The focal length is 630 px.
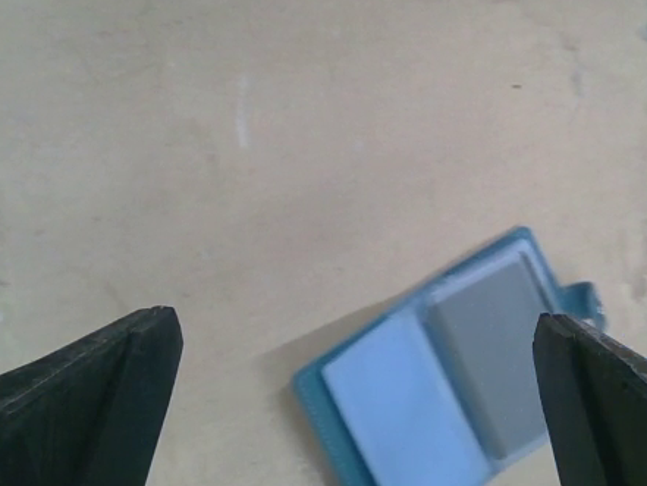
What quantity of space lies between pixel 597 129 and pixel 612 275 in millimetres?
88

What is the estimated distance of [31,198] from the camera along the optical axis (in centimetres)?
27.2

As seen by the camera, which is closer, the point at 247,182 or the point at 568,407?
the point at 568,407

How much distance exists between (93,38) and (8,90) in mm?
41

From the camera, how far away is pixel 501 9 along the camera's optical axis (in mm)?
353

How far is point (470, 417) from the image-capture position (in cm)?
31.0

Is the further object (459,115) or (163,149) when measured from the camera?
(459,115)

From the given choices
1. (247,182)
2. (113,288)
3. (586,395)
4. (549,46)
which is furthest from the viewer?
(549,46)

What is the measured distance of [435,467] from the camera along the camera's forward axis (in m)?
0.295

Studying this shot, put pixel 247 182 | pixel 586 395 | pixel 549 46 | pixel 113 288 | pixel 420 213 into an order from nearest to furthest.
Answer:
pixel 586 395
pixel 113 288
pixel 247 182
pixel 420 213
pixel 549 46

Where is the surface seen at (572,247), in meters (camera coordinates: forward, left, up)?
(0.353, -0.144, -0.003)

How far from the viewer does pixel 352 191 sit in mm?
315

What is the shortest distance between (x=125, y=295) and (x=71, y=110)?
0.270ft

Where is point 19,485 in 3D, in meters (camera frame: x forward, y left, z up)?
(0.089, 0.040, -0.032)

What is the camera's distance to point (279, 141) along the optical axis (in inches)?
12.03

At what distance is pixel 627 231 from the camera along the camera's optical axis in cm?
36.6

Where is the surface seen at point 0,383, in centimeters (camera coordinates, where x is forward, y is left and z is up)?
(10.1, 4.8, -2.1)

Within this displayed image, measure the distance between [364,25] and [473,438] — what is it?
0.217m

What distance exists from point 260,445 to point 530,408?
13.4 centimetres

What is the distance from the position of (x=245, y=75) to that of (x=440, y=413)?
0.612ft

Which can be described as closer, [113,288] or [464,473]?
[113,288]

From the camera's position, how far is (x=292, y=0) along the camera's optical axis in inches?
12.39

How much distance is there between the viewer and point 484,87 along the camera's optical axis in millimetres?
344
